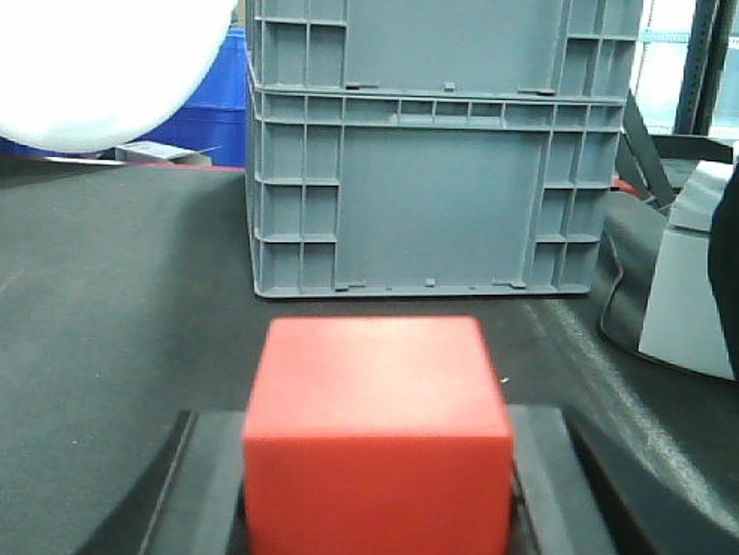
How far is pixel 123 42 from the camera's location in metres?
1.255

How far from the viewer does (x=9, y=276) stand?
2.824ft

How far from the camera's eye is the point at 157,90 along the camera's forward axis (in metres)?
1.346

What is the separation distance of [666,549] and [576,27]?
0.795 m

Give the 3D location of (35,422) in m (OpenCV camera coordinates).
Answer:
(-0.264, 0.115, 0.591)

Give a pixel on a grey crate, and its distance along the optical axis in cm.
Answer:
[412,117], 79.5 cm

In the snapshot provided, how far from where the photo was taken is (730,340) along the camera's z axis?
20.27 inches

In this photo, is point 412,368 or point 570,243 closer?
point 412,368

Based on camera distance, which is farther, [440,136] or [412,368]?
[440,136]

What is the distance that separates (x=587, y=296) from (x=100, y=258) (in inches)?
23.98

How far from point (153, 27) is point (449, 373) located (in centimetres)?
134.2

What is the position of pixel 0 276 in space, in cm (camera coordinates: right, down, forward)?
(-42.6, -0.2, 85.9)

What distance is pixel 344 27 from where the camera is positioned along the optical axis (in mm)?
750

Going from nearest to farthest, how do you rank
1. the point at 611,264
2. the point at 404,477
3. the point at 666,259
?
the point at 404,477
the point at 666,259
the point at 611,264

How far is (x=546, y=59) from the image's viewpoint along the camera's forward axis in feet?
2.613

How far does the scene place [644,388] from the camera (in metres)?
0.699

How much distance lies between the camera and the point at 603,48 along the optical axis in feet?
2.638

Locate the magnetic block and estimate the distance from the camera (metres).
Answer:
[376,433], 0.084 metres

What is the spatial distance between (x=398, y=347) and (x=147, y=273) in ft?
2.781

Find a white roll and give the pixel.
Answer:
(41,26)
